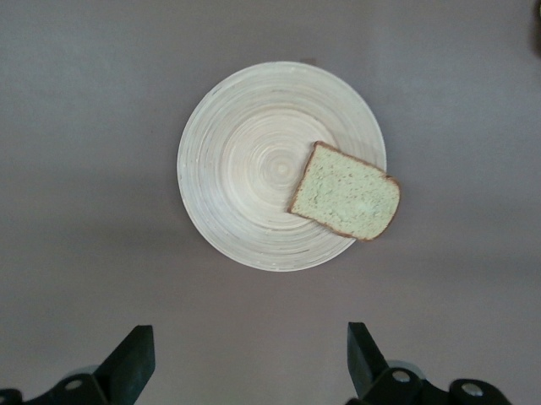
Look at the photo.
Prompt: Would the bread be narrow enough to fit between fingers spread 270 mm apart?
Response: Yes.

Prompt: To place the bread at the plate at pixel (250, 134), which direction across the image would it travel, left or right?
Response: Left.

